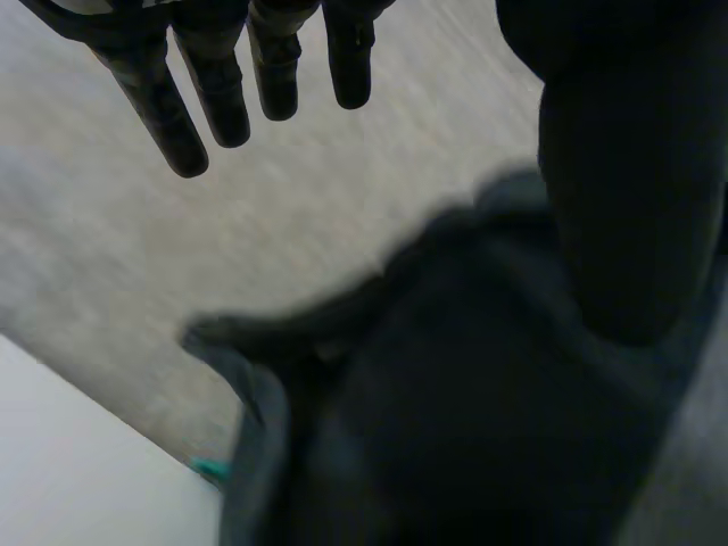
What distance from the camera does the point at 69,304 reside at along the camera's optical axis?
446 millimetres

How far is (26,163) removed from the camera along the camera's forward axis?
423mm

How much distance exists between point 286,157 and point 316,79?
0.09 meters

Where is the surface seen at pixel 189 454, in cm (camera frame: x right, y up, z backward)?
(-19.4, -19.6, -48.9)

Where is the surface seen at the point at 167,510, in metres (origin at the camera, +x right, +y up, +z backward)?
(-0.179, -0.212, -0.401)

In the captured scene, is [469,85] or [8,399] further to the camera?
[469,85]

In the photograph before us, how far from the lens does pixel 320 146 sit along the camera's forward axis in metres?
0.48

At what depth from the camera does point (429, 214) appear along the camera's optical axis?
0.52 meters

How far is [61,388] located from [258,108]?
0.34m

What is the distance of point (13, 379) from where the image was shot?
39.1 centimetres

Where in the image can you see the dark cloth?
[455, 397]

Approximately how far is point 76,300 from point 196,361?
13.2 centimetres

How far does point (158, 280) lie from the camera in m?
0.46

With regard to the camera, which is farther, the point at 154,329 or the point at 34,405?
the point at 154,329

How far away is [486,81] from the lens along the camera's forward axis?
0.52m

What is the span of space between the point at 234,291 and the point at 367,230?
0.16 metres

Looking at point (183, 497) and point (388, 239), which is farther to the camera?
point (388, 239)

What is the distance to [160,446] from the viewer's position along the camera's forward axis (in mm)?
482
